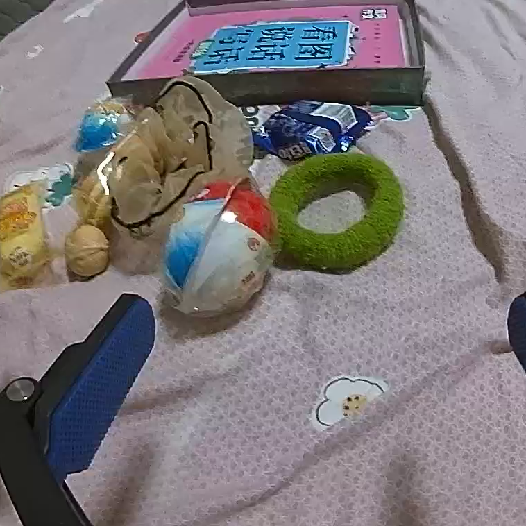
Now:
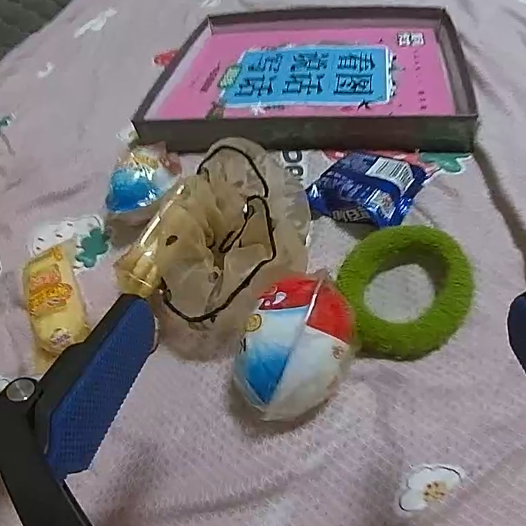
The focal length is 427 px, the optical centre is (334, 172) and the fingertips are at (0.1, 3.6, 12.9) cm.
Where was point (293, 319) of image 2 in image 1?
[211, 209]
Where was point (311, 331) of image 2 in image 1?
[227, 220]
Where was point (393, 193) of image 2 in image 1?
[333, 129]
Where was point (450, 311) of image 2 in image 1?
[378, 226]
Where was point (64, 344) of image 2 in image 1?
[22, 265]
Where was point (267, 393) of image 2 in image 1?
[183, 278]
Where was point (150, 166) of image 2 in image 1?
[116, 112]
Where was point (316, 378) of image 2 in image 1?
[230, 268]
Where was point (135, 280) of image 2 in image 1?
[92, 202]
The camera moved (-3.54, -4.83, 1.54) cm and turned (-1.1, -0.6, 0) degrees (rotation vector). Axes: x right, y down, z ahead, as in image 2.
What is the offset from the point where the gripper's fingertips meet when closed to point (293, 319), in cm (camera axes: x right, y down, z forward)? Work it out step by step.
Same point in image 1: (211, 209)
Lens distortion: small
With the camera's turn undone = (211, 209) rotated by (1.1, 0.6, 0) degrees = (216, 201)
Parallax in y = 201 − 319 = -118 px
Pixels from centre = 201 − 172 = 29 px
Depth = (focal length × move down − pixels from centre × move ahead) ÷ parallax = (427 × (-4.83) − 29 × 1.54) ÷ (-118) = (-2062.41 − 44.66) ÷ (-118) = -2107.07 ÷ (-118) = 17.9 cm
Right of the camera ≈ -1.8 cm
Down from the camera ≈ 6.4 cm
Offset = (right, down, depth) − fingertips = (-1.8, 6.4, 17.9) − (0.1, 3.6, 12.9) = (-1.9, 2.8, 5.0) cm
Between the fingers? no
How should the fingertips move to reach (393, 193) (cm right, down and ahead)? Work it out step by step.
Same point in image 1: (333, 129)
Lens distortion: small
With the camera's turn undone = (333, 129) rotated by (1.1, 0.6, 0) degrees = (337, 121)
Parallax in y = 121 − 193 = -72 px
Pixels from centre = 121 − 172 = -51 px
Depth = (focal length × move down − pixels from centre × move ahead) ÷ parallax = (427 × (-4.83) − (-51) × 1.54) ÷ (-72) = (-2062.41 − (-78.54)) ÷ (-72) = -1983.87 ÷ (-72) = 27.6 cm
Right of the camera = (x − centre x) × depth ÷ focal length = (393 − 334) × 27.6 ÷ 427 = 3.8 cm
Down from the camera = (y − centre y) × depth ÷ focal length = (193 − 172) × 27.6 ÷ 427 = 1.4 cm
Offset = (right, down, depth) − fingertips = (3.8, 1.4, 27.6) − (0.1, 3.6, 12.9) = (3.7, -2.2, 14.7) cm
Between the fingers? no
